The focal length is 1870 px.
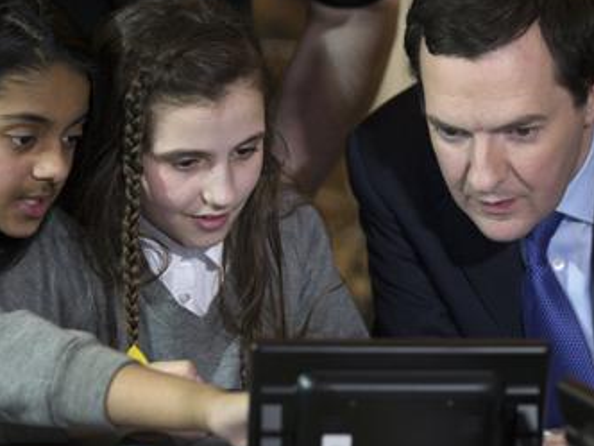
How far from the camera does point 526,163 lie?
8.11 feet

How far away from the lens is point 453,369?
181 cm

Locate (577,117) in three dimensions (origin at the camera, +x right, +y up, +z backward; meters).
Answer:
(0.38, 0.14, -2.53)

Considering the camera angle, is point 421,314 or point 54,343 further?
point 421,314

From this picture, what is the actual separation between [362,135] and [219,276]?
33 cm

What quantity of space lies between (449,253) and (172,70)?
19.7 inches

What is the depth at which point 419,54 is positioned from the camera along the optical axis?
8.36 feet

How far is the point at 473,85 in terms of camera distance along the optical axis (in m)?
2.43

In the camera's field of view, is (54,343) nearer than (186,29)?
Yes

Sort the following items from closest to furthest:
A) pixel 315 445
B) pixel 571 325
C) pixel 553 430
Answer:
pixel 315 445 < pixel 553 430 < pixel 571 325

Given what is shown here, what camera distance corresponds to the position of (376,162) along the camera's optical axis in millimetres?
2747

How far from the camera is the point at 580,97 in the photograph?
253cm

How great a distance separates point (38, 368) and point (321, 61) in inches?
48.8

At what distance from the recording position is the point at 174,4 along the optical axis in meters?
2.62

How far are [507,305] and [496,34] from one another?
0.43 m

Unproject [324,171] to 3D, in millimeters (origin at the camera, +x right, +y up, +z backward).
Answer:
(49, 92, -3311)

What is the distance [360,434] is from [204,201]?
739 millimetres

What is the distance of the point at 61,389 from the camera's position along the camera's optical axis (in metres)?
2.07

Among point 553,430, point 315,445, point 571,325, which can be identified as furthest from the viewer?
point 571,325

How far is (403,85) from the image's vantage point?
4.41 m

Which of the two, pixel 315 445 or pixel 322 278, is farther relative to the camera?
pixel 322 278

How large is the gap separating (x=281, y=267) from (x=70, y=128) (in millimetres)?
401

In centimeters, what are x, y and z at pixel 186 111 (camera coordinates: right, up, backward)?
(-15, 15, -250)
